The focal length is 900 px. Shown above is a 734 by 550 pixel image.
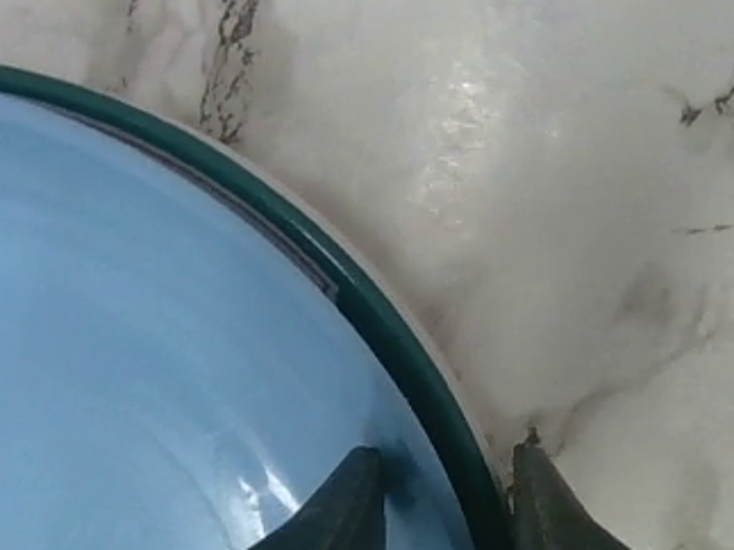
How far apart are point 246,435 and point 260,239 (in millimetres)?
36

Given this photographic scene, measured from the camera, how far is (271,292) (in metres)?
0.147

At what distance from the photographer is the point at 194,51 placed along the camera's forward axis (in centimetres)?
17.2

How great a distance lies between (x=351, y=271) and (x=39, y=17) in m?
0.081

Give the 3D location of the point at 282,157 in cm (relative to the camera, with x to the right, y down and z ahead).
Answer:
(-1.5, -2.1, 17.1)

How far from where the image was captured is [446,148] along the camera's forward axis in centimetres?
16.5

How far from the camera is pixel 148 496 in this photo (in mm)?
166

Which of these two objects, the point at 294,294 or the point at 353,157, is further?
the point at 353,157

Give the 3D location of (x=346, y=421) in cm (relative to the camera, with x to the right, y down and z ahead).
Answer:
(-0.3, 2.4, 14.8)

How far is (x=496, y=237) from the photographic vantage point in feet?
0.539

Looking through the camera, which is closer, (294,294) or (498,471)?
(294,294)

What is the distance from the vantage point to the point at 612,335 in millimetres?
162

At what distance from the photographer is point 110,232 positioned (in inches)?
6.01

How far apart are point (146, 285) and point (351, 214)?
0.039 m

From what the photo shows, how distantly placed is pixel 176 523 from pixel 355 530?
0.068 m

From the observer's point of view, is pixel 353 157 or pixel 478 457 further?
pixel 353 157

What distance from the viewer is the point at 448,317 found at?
0.167m

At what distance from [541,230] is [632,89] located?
0.030 metres

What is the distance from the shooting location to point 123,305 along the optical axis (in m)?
0.157

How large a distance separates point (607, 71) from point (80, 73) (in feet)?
0.318

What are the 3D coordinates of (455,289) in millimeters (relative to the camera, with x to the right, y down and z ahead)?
(17, 3, 166)
